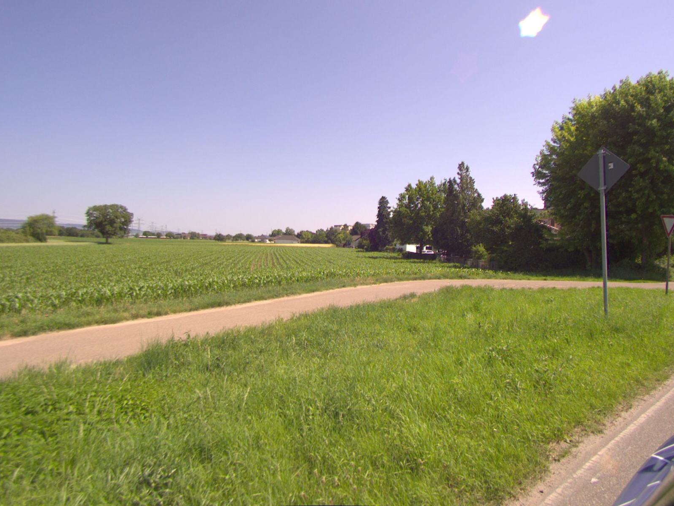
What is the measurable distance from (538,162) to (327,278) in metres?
25.7

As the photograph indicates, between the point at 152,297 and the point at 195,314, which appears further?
the point at 152,297

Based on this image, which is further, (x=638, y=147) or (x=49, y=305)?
(x=638, y=147)

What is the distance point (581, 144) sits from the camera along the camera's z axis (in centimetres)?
3209

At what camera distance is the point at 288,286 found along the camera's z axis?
16068 millimetres

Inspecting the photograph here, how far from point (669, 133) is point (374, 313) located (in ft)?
97.6

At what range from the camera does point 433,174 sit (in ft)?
235

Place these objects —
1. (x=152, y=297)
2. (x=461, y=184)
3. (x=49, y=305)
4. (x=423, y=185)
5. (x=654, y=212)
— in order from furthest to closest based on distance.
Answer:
(x=423, y=185), (x=461, y=184), (x=654, y=212), (x=152, y=297), (x=49, y=305)

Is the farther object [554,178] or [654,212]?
[554,178]

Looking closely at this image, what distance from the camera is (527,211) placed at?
3987cm

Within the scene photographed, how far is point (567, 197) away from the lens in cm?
3464

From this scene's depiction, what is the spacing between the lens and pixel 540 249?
39545 mm

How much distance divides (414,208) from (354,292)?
5936 cm

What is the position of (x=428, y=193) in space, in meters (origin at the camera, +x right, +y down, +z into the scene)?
(15.30, -9.56, 70.13)

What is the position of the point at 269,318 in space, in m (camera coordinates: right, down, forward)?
(-1.70, 1.58, 10.53)

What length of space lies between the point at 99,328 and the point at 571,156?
113ft

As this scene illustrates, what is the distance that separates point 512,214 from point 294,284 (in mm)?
35463

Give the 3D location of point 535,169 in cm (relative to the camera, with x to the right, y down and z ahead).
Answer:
(1631, -663, 3465)

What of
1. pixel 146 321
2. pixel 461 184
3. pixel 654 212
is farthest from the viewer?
pixel 461 184

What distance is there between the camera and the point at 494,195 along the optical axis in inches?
1871

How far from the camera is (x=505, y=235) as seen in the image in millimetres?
43180

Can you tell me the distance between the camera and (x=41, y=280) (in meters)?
23.4

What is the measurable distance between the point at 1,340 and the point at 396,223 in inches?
2629
